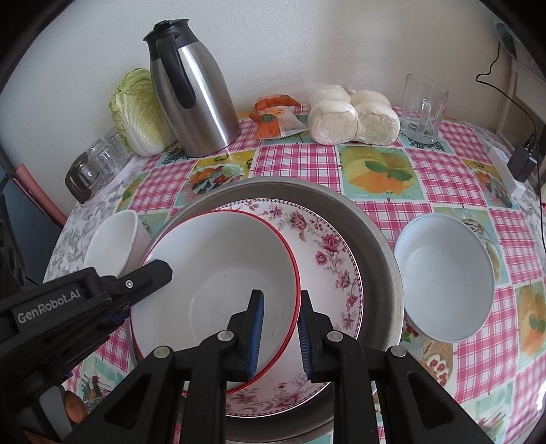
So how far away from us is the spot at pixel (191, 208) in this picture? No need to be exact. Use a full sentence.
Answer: The spot at pixel (191, 208) is at a depth of 8 inches.
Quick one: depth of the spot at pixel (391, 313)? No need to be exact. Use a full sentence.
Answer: From where the picture was taken, the spot at pixel (391, 313) is about 5 inches away.
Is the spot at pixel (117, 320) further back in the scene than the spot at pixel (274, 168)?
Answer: No.
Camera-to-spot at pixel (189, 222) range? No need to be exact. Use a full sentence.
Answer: In this image, the depth of the spot at pixel (189, 222) is roughly 6 inches.
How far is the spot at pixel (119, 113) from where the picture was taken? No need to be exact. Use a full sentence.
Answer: The spot at pixel (119, 113) appears at a camera distance of 10 inches.
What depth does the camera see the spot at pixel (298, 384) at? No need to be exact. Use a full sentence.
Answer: The camera is separated from the spot at pixel (298, 384) by 5 inches.
